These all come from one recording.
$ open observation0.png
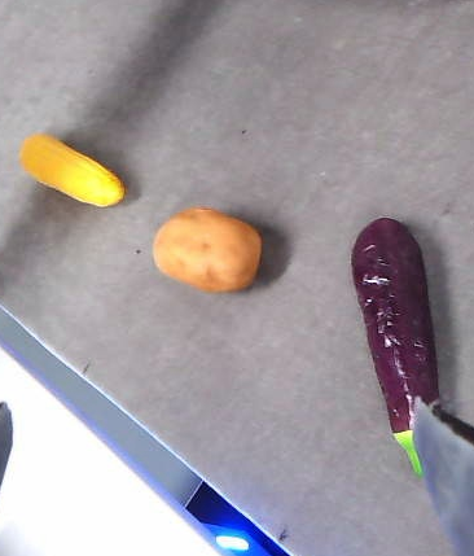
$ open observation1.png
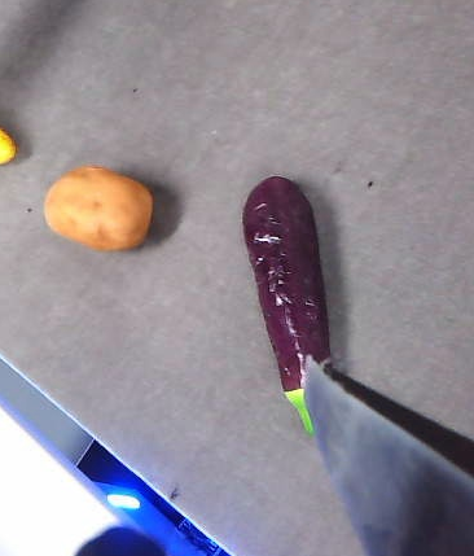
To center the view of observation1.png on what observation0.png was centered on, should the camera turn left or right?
left
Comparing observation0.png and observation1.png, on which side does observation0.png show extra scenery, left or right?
left
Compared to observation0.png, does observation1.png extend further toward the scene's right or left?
right
